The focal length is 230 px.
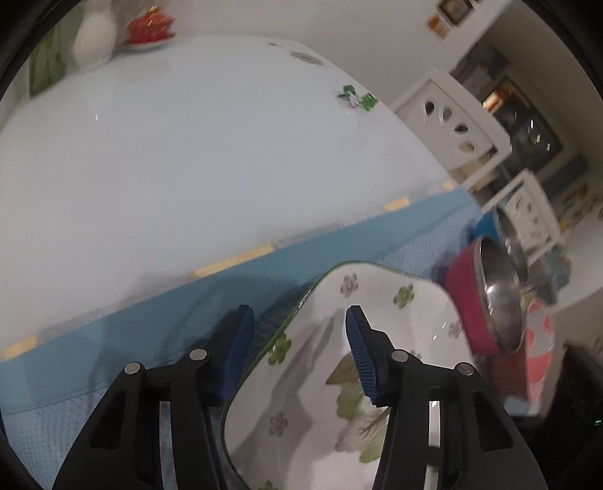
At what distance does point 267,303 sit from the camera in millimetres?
135

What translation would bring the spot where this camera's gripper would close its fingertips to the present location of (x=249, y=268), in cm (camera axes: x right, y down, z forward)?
(-3.0, -2.4, 1.0)

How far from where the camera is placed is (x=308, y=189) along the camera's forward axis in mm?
201

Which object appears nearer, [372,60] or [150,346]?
[150,346]

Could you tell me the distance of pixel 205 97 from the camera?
0.22m

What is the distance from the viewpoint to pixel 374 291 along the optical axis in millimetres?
141

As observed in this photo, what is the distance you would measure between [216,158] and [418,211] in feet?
0.72

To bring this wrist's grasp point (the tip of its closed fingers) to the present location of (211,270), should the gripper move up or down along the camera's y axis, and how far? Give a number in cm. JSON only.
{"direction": "up", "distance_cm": 2.3}

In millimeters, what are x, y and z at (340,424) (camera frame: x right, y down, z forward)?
(25, 104, 108)

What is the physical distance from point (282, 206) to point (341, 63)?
799 mm

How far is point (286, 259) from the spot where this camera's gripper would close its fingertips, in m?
0.04

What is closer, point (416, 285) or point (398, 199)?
point (416, 285)

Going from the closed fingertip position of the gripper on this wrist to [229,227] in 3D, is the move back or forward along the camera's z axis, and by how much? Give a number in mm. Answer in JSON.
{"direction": "forward", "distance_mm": 25}

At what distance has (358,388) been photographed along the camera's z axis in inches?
4.76

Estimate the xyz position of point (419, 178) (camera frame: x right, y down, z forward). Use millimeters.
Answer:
(178, -108, 298)

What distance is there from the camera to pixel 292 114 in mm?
254

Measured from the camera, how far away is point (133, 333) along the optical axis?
9.7 centimetres

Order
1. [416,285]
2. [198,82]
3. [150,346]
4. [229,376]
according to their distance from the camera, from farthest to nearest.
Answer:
[198,82]
[416,285]
[150,346]
[229,376]

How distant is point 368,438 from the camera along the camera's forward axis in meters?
0.11

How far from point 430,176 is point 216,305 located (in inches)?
14.03

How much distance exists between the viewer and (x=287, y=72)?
1.069 feet

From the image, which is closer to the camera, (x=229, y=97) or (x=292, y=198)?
(x=292, y=198)

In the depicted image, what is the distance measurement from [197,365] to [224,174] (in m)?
0.15

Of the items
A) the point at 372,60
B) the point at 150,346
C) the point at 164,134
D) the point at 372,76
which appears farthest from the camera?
the point at 372,76

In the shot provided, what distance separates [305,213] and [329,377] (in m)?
0.12

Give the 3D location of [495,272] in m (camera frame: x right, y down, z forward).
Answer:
(0.215, 0.023, 0.185)

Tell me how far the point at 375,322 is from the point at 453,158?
0.65 metres
